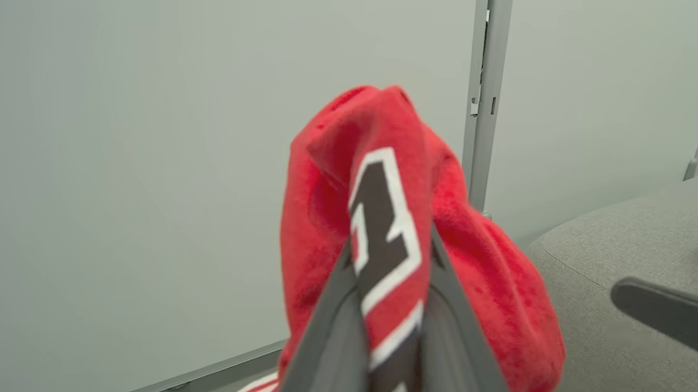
Q: Need depth of the point at (18, 23) from the camera. (Unit: meters)
A: Approximately 0.411 meters.
Q: Of the two, the point at (457, 8) and the point at (600, 252), which is closest to the camera?
A: The point at (600, 252).
Q: closest to cam between the point at (565, 31) and the point at (26, 285)?
A: The point at (26, 285).
Q: How far does the point at (1, 343) lie from the point of view of this shot? (Unit: meters)
A: Approximately 0.529 meters.
Q: how far is the point at (18, 23) from the point at (457, 8) in real life
(Unit: meters)
A: Approximately 0.592 meters.
Q: how far is the point at (26, 285) from the point at (565, 31) in real life
(Unit: meters)
A: Approximately 1.001 meters.
Q: Need depth of the point at (263, 83) from the camera. (Unit: meters)
A: Approximately 0.543 meters.
Q: What's the straight distance from the point at (1, 343) over to the point at (263, 83)? (Unit: meters)
A: Approximately 0.499 meters.
